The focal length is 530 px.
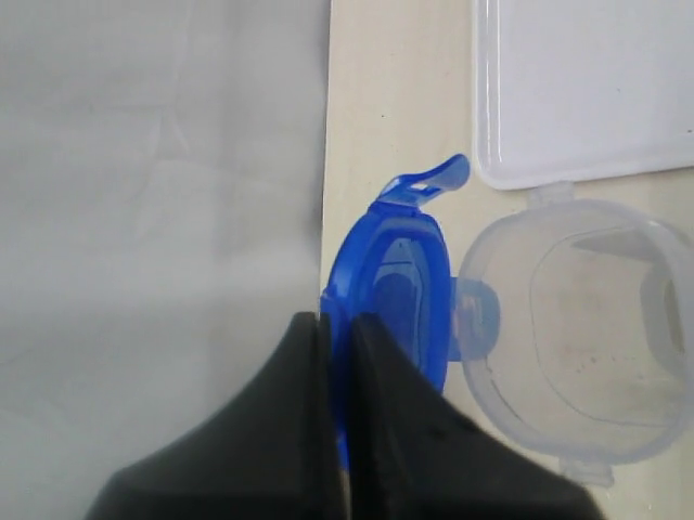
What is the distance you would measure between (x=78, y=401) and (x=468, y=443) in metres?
0.44

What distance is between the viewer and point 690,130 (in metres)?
0.29

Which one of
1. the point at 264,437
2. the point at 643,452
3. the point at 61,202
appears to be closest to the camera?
the point at 264,437

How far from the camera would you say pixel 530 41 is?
37.0 centimetres

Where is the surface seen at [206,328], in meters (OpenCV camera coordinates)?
(-0.128, 0.086, 0.496)

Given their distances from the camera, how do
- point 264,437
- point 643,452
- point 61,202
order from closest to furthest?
1. point 264,437
2. point 643,452
3. point 61,202

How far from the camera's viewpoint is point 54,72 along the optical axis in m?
0.43

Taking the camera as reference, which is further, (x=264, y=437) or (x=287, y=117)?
(x=287, y=117)

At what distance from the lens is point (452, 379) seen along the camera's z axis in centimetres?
41.1

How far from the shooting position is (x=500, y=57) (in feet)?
1.28

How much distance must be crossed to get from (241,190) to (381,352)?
0.44 meters

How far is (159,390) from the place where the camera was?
0.47m

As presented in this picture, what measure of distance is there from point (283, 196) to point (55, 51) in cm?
23.1

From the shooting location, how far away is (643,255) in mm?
302

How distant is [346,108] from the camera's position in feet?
1.78

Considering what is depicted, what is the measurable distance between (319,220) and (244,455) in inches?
20.18

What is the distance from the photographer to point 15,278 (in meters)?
0.41

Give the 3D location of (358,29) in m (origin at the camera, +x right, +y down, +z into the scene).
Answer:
(0.013, -0.206, 0.534)

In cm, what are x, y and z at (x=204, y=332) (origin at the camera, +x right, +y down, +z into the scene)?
(-13.0, 8.9, 49.5)

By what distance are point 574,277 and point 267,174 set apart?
312 mm

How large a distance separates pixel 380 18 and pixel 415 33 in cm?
5.8

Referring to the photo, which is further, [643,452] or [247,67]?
[247,67]

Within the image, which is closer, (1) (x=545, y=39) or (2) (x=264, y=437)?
(2) (x=264, y=437)
